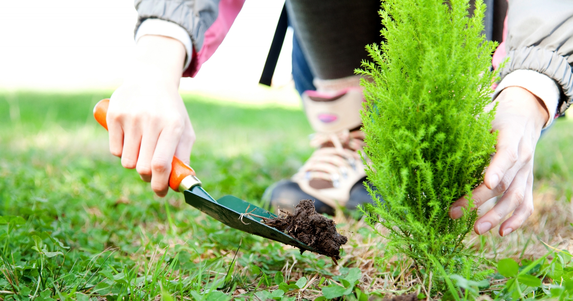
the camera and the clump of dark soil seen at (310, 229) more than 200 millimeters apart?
Yes
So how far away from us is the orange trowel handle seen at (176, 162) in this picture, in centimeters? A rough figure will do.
51 centimeters
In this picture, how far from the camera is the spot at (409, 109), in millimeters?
380 millimeters
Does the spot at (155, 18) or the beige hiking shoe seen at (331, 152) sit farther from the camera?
The beige hiking shoe seen at (331, 152)
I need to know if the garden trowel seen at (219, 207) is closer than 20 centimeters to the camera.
No
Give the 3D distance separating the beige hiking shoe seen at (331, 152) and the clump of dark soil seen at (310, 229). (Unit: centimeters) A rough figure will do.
36 centimeters
